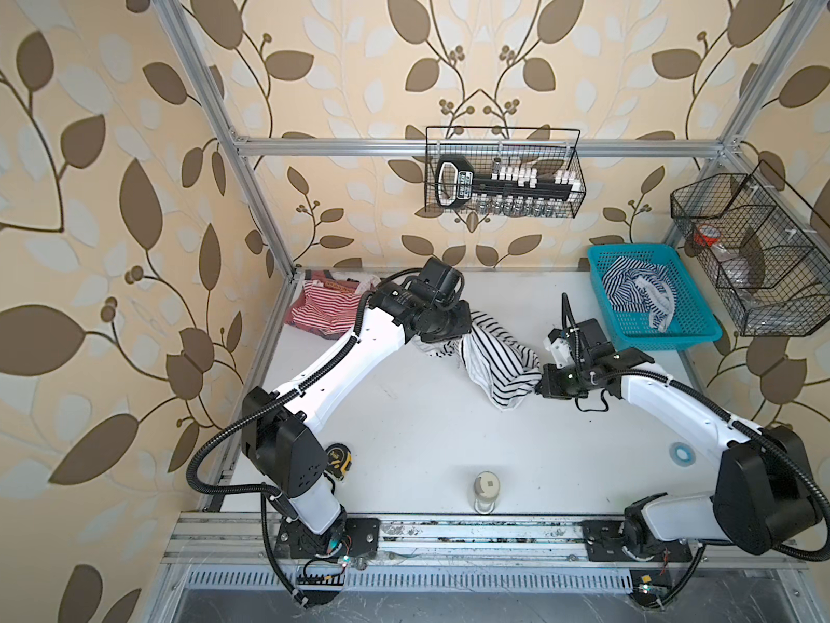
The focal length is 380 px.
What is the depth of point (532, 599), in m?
0.696
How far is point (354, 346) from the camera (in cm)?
50.1
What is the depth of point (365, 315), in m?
0.537
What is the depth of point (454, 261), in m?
1.241
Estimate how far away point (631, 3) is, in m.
0.730
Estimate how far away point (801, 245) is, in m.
0.709
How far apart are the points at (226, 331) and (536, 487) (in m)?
0.818
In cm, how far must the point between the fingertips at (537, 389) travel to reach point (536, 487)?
20.7
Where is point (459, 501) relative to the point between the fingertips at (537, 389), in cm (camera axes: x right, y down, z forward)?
-18.0, 22.3, -6.0
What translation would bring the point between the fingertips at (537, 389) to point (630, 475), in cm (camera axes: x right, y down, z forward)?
23.0, 21.3, 3.9
